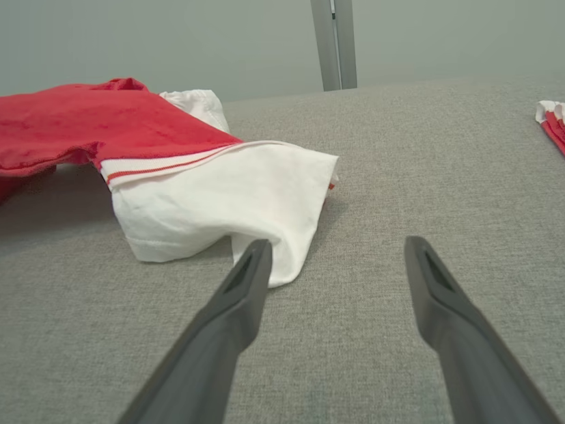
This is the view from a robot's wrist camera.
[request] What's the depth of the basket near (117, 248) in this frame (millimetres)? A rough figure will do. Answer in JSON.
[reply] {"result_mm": null}
